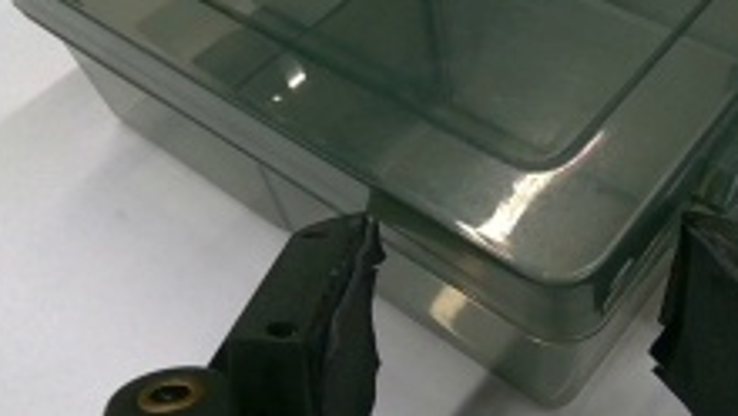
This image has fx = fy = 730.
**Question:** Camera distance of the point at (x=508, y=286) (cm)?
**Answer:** 8.2

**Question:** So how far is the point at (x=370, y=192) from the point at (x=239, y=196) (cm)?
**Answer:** 6.8

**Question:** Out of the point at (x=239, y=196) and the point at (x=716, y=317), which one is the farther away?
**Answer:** point at (x=239, y=196)

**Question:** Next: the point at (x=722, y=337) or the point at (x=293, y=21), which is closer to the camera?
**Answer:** point at (x=722, y=337)

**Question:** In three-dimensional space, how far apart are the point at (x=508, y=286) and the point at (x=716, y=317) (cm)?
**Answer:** 2.5

